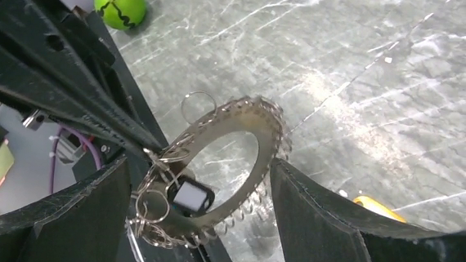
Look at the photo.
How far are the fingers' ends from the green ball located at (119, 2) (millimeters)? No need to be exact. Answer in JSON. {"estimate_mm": 428}
